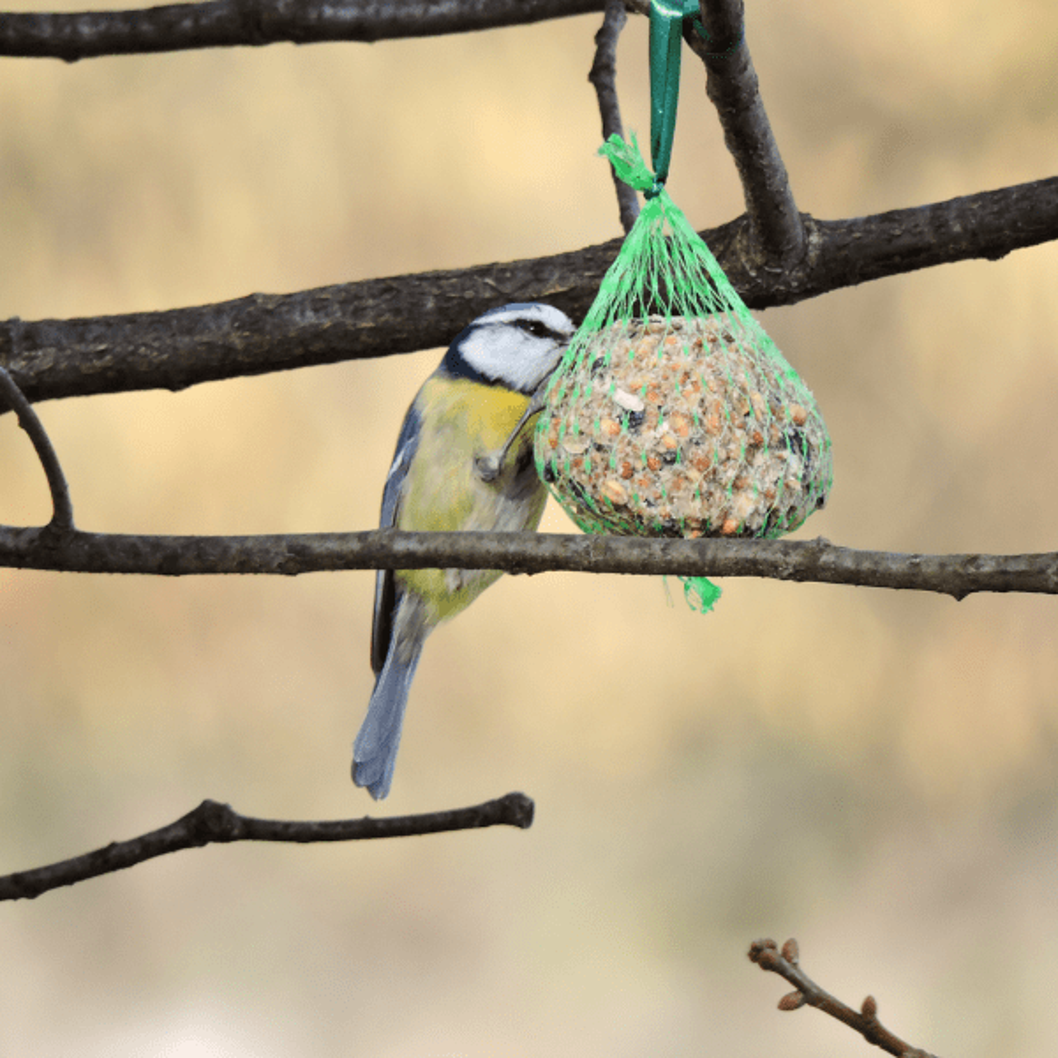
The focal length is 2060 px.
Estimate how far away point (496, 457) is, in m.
0.50
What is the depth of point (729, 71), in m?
0.41
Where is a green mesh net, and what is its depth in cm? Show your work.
Position in the image: (679, 401)
Opposite edges: (612, 136), (718, 595)
Apparent size = sqrt((718 - 612)^2 + (595 - 136)^2) = 471 px
Actual size: about 9.8 cm
Depth = focal length * actual size / apparent size = 2060 * 9.8 / 471 = 42.9 cm
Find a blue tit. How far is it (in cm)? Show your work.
Position in the image: (455, 498)
Opposite edges: (357, 783), (522, 304)
Apparent size = sqrt((522 - 357)^2 + (783 - 304)^2) = 507 px
Actual size: about 12.6 cm
Depth = focal length * actual size / apparent size = 2060 * 12.6 / 507 = 51.2 cm
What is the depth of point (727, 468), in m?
0.42
